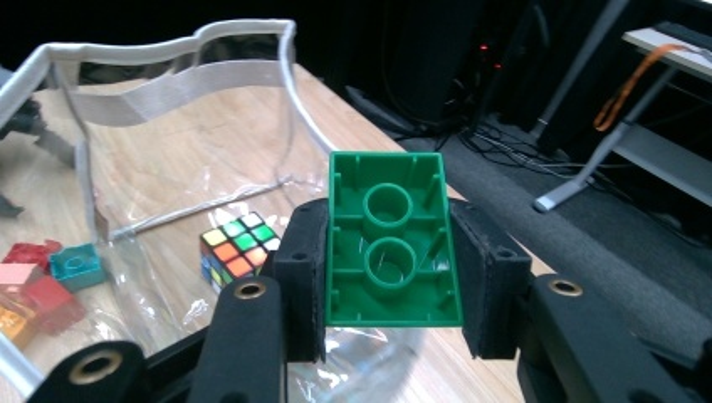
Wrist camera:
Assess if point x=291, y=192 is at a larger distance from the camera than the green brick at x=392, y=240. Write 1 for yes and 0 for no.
1
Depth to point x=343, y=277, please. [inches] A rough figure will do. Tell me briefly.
Point x=343, y=277 appears at a camera distance of 3 in.
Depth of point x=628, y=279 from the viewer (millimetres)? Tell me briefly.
The distance from the camera to point x=628, y=279 is 1438 mm.
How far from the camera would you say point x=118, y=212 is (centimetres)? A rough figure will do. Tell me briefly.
The distance between the lens and point x=118, y=212 is 38 cm.
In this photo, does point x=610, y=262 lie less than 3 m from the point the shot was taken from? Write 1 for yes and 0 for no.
1
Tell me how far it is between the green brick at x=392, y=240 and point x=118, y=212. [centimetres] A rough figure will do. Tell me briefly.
Measured point to point, the green brick at x=392, y=240 and point x=118, y=212 are 38 cm apart.
